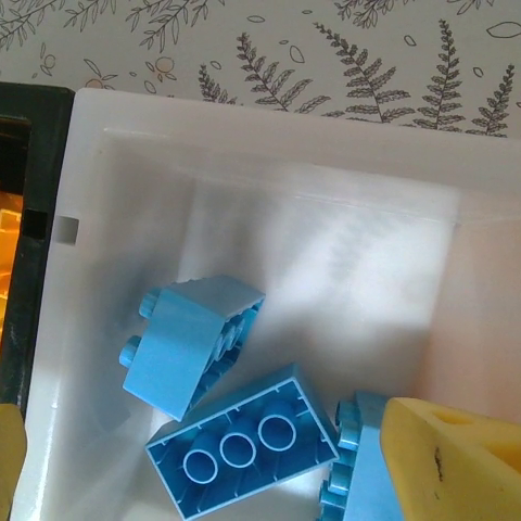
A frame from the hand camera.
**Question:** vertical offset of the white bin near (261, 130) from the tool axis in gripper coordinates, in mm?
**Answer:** The gripper should go 58 mm up.

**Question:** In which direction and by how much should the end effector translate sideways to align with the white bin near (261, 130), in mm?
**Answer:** Should be 13 mm to the right.

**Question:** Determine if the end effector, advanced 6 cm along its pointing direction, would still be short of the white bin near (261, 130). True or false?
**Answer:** False

